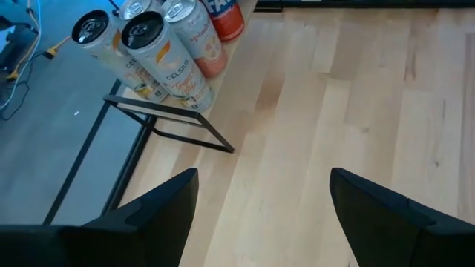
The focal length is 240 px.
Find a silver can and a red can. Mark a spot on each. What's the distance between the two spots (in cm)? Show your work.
Silver can: at (152, 43), depth ≈ 26.0 cm
Red can: at (228, 12), depth ≈ 37.9 cm
Gap in the image plane ≈ 12.3 cm
Depth gap = 37.9 − 26.0 = 11.9 cm
Distance = √(gap in the image plane² + depth gap²) = √(12.3² + 11.9²) = 17.1 cm
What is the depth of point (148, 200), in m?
0.073
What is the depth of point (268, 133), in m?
0.510
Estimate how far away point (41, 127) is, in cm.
201.1
